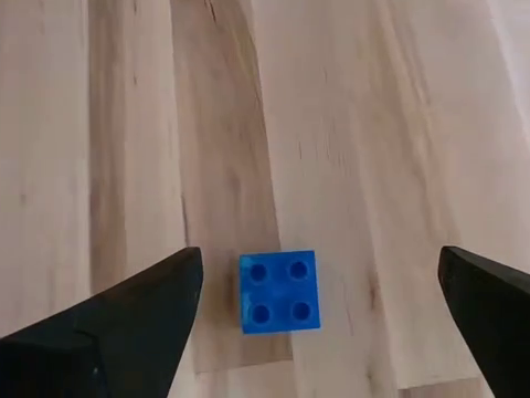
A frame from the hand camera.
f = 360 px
[request] What's the grasp width for the small blue block in cm? Roughly is fine.
[reply] 3
[request] In this picture, how far from the camera is the small blue block in cm? Roughly is fine.
[reply] 14
